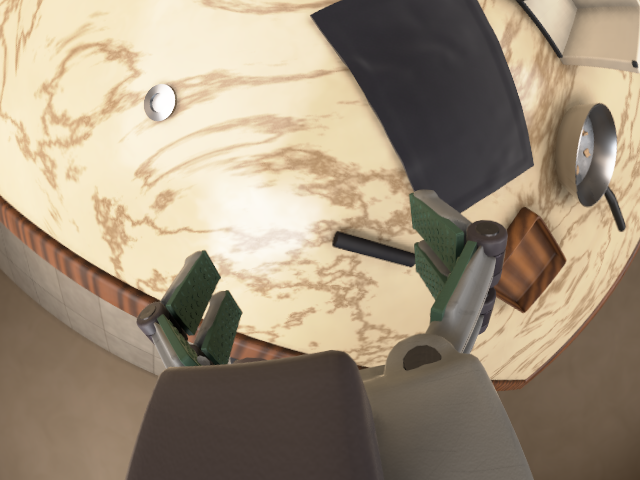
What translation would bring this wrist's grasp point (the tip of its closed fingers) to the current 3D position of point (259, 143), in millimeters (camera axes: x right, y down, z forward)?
(-54, -102, 81)

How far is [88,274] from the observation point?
26.3 centimetres

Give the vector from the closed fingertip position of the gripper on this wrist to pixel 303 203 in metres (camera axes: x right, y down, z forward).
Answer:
(-0.014, -0.049, 0.114)

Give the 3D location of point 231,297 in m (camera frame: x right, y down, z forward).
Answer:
(-0.054, 0.035, 0.143)

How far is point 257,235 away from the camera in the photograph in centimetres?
26.4

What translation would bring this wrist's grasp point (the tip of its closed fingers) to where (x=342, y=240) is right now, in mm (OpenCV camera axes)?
(26, -11, 119)

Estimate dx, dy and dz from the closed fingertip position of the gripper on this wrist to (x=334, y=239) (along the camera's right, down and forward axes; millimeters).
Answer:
(18, -12, 129)

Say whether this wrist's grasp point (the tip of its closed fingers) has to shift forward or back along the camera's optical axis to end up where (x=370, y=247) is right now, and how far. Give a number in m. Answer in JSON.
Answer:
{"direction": "forward", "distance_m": 0.126}

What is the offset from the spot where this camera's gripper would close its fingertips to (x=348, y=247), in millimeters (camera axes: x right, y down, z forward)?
(33, -4, 123)

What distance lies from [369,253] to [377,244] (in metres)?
0.014

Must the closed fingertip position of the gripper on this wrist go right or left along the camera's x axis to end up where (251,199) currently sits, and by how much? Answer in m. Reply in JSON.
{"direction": "left", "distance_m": 0.067}

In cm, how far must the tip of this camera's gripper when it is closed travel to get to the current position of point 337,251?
14.7

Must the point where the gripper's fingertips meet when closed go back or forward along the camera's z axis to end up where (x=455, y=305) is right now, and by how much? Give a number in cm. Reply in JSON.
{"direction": "back", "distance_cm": 8.1}

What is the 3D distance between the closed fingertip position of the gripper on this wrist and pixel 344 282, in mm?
177

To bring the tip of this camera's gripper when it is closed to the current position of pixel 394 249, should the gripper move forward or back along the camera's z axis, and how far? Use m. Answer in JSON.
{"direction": "forward", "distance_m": 0.135}

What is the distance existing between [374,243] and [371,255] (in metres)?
0.013

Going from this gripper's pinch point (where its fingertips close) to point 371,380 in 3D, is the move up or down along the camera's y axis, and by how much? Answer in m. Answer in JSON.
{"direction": "down", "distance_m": 0.017}

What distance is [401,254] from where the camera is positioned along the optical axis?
271 millimetres

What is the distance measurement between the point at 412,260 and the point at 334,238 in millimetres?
95

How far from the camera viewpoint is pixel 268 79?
0.187 m
